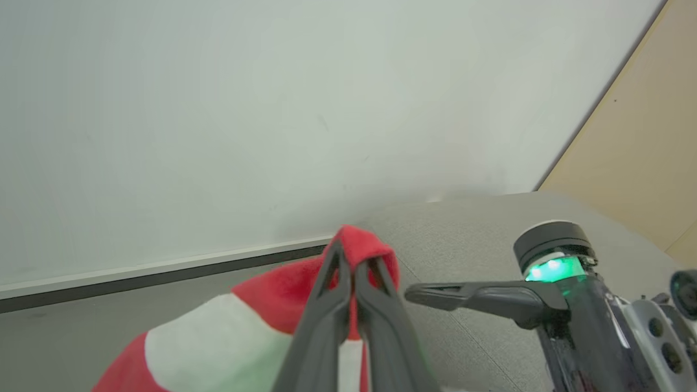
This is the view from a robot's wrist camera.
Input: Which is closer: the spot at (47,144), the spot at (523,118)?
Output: the spot at (47,144)
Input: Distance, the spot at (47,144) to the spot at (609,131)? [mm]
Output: 1764 mm
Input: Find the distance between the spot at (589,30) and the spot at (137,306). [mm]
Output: 1603 mm
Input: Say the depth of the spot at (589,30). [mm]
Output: 1114 mm
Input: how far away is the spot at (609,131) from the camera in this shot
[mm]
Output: 1307 mm
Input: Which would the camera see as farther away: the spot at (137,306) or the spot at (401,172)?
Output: the spot at (401,172)
